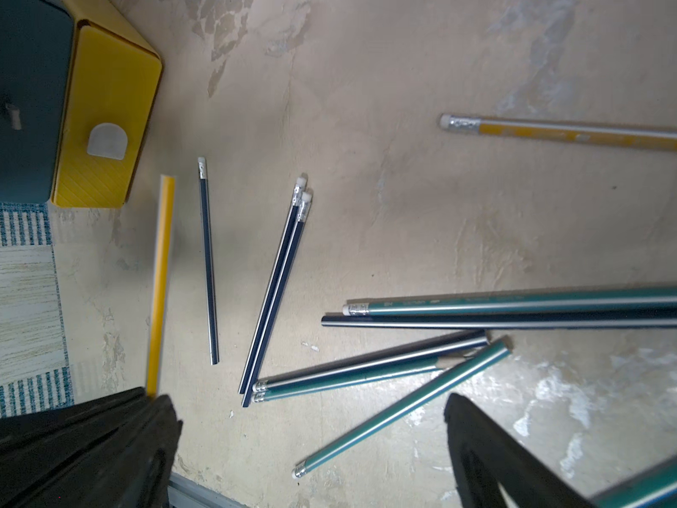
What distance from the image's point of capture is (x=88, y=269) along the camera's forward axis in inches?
17.28

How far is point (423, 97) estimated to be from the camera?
0.17 metres

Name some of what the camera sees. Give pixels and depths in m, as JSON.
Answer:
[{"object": "shut yellow drawer", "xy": [107, 131], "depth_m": 0.275}]

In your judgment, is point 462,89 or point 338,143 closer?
point 462,89

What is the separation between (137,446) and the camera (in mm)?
70

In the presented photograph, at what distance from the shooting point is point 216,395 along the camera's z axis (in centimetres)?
28.2

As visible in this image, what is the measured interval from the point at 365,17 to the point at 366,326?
18.0 cm

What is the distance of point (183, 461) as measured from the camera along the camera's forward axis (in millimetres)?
322

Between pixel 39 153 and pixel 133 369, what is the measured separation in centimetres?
27.4

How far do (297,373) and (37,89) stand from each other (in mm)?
320

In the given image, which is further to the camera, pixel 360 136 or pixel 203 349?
pixel 203 349

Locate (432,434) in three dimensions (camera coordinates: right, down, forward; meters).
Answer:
(0.055, 0.100, 0.177)

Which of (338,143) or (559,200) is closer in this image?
(559,200)

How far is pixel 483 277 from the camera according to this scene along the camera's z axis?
0.519 ft

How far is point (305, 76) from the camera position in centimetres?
20.2

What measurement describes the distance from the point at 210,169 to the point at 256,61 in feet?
0.32

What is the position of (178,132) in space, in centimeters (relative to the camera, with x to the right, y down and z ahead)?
(-16.9, -11.9, 28.3)

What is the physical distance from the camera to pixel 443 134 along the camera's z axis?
16.2 centimetres
